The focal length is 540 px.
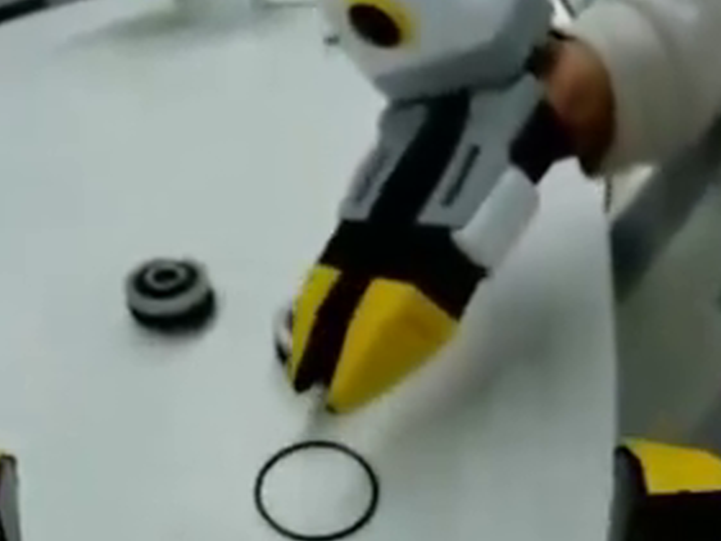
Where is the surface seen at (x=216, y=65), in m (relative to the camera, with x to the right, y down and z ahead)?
(-0.171, -0.246, 0.608)

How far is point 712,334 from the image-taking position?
0.273 meters

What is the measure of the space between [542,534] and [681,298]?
7.79 inches

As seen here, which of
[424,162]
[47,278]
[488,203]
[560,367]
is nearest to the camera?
[488,203]

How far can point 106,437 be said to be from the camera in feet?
0.639

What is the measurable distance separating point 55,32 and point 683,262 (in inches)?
39.46

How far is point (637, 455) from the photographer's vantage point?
0.101 m

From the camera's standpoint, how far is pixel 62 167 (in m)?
0.377

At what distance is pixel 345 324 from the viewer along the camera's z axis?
206mm

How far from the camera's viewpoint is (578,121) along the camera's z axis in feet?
0.710

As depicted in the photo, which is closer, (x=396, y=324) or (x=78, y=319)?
(x=396, y=324)

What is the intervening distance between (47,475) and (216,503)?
0.068m

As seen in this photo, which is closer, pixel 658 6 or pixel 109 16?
pixel 658 6

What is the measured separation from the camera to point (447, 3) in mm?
167

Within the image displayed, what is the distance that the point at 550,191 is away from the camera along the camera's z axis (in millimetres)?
382

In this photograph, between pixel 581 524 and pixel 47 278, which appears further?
pixel 47 278

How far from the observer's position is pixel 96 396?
0.690 ft

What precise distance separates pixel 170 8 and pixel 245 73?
0.529 metres

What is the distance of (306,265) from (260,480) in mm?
136

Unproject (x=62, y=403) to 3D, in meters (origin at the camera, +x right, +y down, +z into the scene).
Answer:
(-0.124, 0.060, 0.204)

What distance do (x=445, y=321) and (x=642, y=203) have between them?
0.788ft

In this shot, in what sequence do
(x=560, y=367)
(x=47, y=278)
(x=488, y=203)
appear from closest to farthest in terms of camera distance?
1. (x=488, y=203)
2. (x=560, y=367)
3. (x=47, y=278)

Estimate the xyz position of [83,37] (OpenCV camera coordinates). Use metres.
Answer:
(-0.456, -0.380, 0.760)
